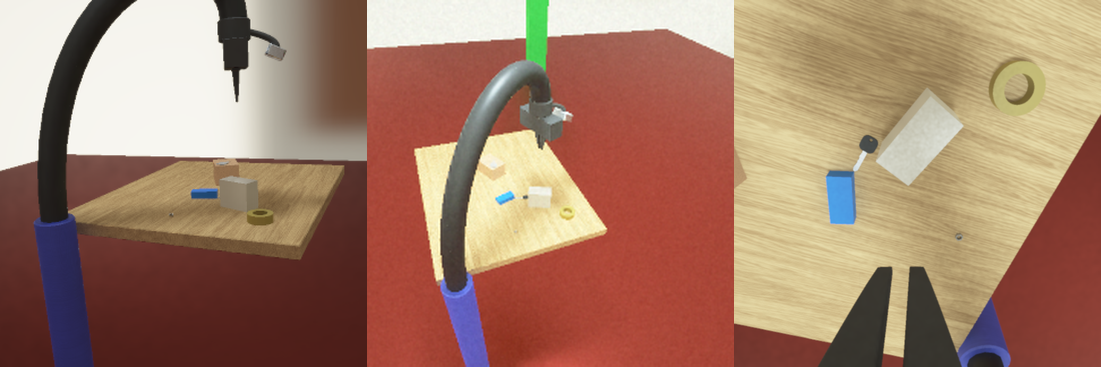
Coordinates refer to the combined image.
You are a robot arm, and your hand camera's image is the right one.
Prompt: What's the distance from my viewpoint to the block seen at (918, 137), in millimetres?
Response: It's about 276 millimetres away.

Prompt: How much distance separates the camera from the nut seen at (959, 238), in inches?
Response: Depth: 16.0 inches.

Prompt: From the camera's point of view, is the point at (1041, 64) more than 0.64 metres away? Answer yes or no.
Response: No

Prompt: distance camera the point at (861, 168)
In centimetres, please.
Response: It's about 36.0 centimetres away.

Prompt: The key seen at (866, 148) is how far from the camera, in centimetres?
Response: It's roughly 34.6 centimetres from the lens.

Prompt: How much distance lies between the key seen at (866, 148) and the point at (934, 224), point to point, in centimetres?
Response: It's about 13.9 centimetres.

